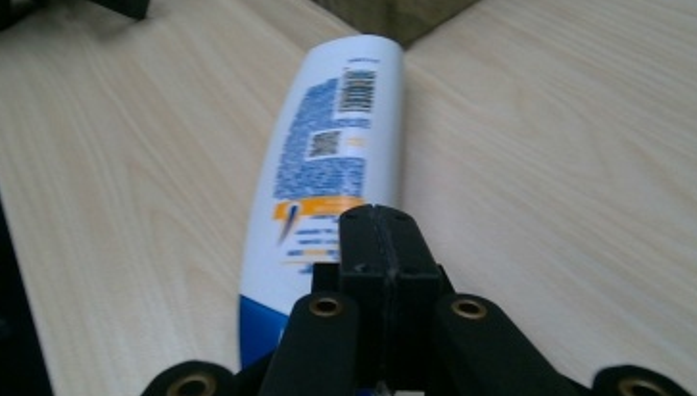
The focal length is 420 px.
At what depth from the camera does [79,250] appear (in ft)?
0.651

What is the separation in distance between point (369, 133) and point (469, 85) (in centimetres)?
8.6

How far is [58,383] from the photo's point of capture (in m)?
0.163

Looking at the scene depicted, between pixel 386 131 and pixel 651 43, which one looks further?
pixel 651 43

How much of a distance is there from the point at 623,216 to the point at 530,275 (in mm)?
47

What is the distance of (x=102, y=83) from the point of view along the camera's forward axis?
274mm

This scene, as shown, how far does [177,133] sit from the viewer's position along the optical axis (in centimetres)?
23.6

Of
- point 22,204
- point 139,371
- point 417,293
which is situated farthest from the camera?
point 22,204

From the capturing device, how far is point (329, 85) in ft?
0.616

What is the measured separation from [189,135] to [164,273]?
0.280 ft

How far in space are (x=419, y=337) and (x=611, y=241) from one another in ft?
0.423

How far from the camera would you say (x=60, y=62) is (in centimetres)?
29.5

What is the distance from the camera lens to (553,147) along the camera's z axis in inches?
7.72

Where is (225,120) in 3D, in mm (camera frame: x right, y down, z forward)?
(-70, -44, 236)

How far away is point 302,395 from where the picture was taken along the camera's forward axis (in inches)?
2.01

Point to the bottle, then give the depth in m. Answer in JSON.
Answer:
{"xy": [338, 141], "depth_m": 0.167}

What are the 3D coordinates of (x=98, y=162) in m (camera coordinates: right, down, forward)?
(-0.142, -0.020, 0.232)

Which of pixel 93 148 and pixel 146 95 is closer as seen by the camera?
pixel 93 148
